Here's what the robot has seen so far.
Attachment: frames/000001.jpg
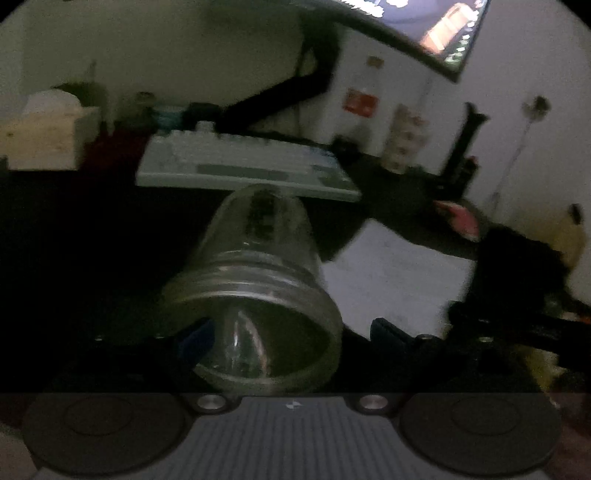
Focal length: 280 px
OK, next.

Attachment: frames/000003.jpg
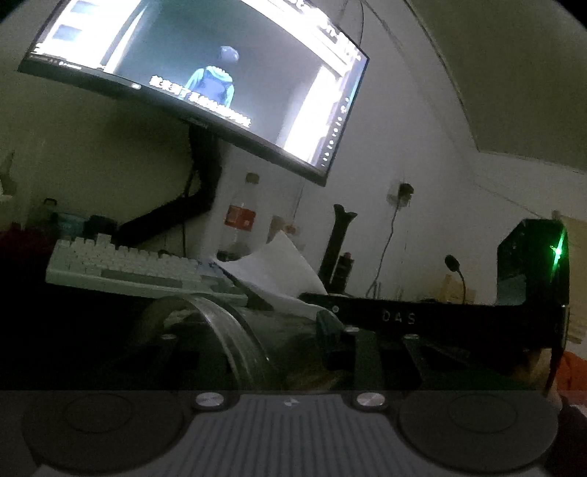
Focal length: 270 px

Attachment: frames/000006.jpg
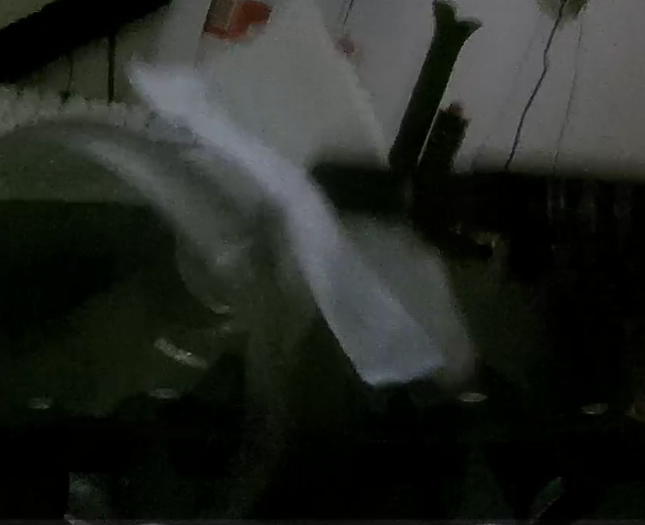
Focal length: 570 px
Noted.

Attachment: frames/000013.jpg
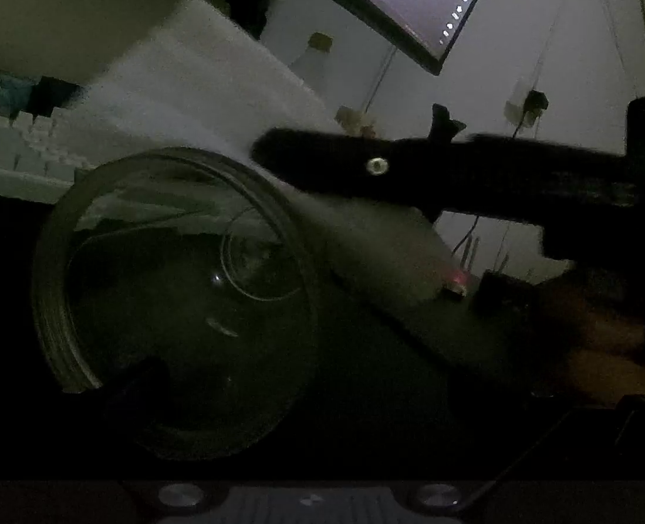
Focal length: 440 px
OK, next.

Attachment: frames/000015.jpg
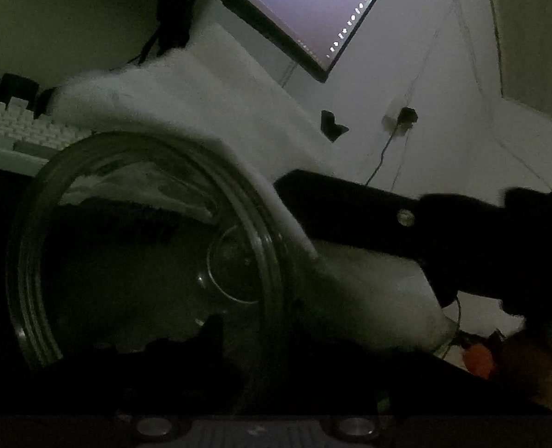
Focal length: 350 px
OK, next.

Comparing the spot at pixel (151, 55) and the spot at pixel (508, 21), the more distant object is the spot at pixel (508, 21).
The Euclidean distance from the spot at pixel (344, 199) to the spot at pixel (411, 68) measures 1.14 m.
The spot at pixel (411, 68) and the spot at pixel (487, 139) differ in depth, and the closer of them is the spot at pixel (411, 68).
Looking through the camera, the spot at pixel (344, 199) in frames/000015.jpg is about 0.09 m away.
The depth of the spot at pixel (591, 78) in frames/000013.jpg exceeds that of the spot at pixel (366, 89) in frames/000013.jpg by 0.44 m.
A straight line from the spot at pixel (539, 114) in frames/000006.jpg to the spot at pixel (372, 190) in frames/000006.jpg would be 1.11 m long.
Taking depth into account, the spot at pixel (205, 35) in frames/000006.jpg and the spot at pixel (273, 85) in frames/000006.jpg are 0.38 m apart.
